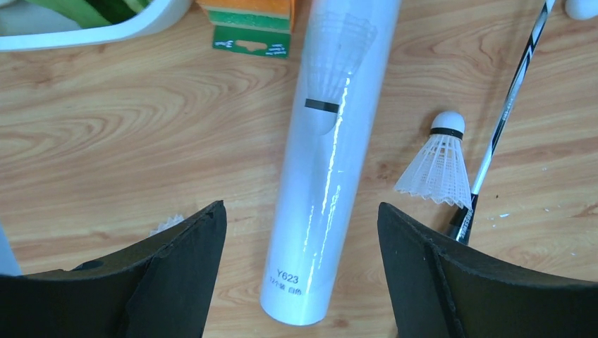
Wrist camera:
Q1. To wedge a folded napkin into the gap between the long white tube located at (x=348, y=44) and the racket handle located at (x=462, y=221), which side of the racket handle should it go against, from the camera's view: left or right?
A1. left

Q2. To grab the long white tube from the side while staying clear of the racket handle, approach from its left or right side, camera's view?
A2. left

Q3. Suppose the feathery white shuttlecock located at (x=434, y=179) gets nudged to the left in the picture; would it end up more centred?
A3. yes

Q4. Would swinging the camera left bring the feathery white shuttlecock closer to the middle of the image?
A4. no

